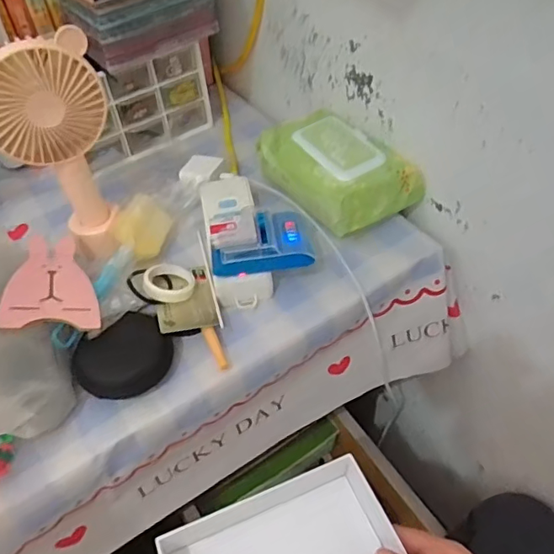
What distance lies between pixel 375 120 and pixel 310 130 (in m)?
0.069

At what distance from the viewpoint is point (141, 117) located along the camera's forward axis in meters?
0.638

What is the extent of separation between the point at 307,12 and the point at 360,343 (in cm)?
35.9

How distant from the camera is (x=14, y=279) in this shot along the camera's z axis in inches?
17.30

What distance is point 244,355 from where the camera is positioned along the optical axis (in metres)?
0.448

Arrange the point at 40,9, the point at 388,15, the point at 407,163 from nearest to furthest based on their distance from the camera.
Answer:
the point at 388,15 → the point at 407,163 → the point at 40,9

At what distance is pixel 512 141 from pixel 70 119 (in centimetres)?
37.3

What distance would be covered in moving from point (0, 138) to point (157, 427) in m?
0.269

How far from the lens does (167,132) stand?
66.8 cm

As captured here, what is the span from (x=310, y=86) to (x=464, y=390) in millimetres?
409

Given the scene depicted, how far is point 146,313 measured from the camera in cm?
46.0

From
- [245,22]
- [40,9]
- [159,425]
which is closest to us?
[159,425]

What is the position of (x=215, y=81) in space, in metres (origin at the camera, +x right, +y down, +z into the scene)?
(-0.088, -0.282, 0.758)

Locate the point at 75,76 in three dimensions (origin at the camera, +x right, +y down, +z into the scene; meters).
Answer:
(-0.166, -0.166, 0.434)

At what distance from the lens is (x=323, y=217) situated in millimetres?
519

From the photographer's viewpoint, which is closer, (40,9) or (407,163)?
(407,163)

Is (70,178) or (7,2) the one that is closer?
(70,178)

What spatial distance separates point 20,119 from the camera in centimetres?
43.3

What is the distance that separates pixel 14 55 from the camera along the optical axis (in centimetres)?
40.4

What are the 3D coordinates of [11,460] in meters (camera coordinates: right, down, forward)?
(-0.201, 0.139, 0.399)

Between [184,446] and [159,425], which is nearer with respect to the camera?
[159,425]

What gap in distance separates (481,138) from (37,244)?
0.410m

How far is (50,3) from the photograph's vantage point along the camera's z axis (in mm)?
593
